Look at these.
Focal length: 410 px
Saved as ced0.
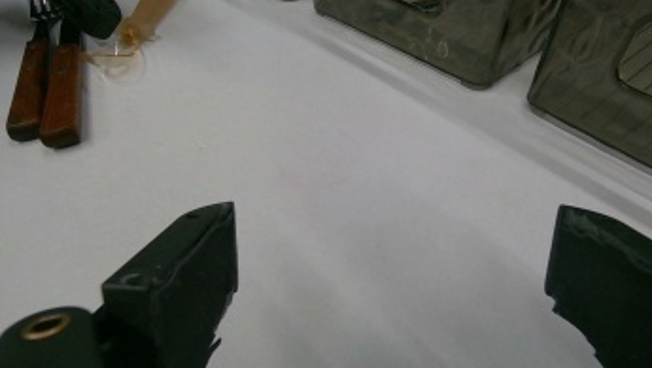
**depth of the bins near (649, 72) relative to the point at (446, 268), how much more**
0.058 metres, approximately.

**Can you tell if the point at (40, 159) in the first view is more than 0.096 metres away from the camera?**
yes

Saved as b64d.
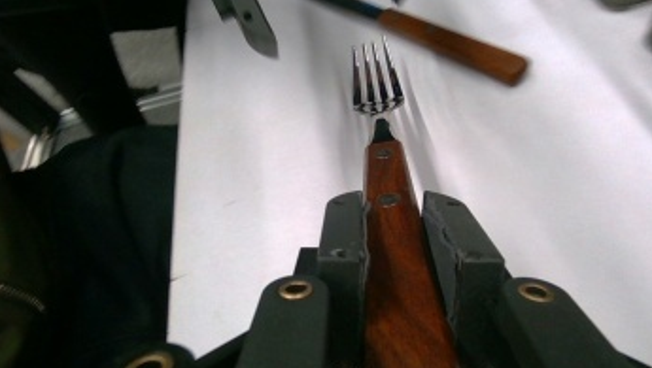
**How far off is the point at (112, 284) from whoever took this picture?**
The camera is 0.292 metres from the point at (112, 284).

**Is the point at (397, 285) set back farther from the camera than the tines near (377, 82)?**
no

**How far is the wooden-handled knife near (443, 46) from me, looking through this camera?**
The depth is 0.230 metres.

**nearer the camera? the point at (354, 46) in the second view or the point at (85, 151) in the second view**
The nearer one is the point at (354, 46) in the second view.

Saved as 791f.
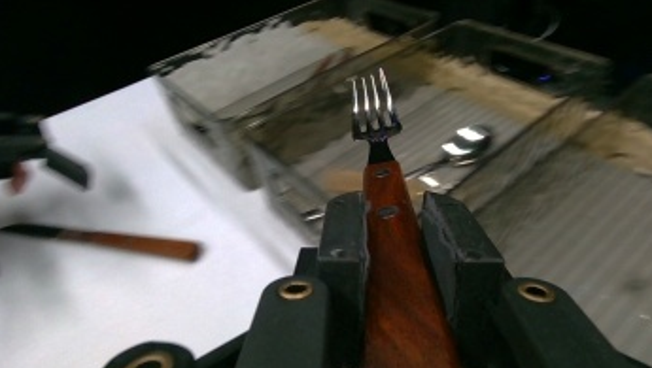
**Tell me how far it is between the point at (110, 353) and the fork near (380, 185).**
The distance is about 0.234 metres.

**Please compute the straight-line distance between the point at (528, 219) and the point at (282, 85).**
About 0.329 metres, straight-line.

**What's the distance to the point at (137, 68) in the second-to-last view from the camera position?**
Approximately 1.379 metres.

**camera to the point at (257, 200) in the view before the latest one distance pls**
Looks like 0.212 metres.

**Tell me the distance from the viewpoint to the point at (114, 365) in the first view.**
It's about 0.063 metres away.

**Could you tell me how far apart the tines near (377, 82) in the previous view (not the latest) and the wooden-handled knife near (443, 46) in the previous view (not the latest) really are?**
My estimate is 0.042 metres.

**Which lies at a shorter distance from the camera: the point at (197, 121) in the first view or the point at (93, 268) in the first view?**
The point at (93, 268) in the first view, by the look of it.

